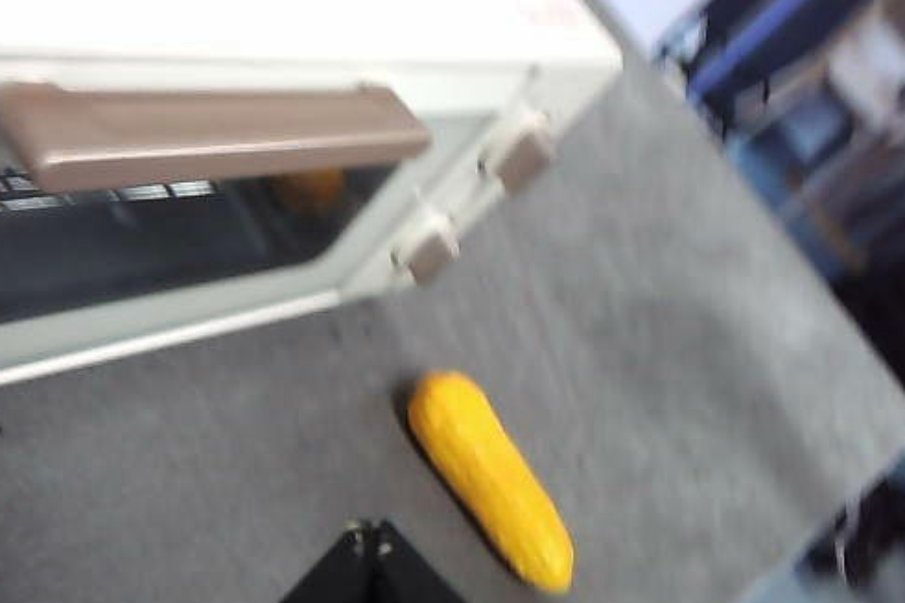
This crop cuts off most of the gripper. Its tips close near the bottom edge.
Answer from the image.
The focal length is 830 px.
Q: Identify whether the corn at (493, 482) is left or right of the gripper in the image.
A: right
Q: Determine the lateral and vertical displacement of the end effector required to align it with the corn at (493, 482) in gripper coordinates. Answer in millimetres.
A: right by 64, down by 136
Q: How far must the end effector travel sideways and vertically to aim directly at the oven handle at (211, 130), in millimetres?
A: left by 43, up by 56
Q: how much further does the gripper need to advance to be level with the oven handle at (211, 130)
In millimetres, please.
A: 125
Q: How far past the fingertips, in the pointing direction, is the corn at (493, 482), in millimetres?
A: 294
